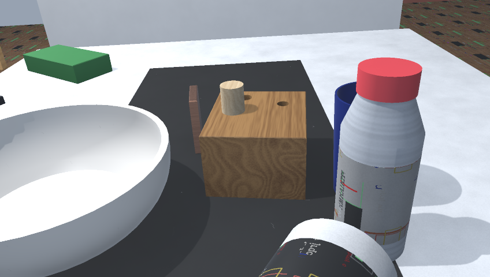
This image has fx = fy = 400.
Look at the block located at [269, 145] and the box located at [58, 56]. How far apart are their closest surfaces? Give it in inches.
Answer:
11.0
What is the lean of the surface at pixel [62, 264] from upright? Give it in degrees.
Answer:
28
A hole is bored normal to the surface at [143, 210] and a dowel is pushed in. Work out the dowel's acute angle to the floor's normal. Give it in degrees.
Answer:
70
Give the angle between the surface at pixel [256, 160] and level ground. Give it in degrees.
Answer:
90
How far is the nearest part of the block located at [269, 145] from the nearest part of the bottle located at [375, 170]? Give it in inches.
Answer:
1.3
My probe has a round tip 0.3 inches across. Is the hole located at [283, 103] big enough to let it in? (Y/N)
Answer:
Y
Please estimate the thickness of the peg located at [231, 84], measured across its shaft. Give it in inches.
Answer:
0.7
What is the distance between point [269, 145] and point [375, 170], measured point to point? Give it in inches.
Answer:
3.4
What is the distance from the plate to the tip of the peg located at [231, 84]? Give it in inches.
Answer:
0.8
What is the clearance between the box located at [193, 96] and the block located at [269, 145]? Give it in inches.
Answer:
0.6
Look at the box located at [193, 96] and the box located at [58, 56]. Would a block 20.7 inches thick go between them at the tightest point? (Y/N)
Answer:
N
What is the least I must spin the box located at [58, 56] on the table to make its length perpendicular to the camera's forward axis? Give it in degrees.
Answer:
35
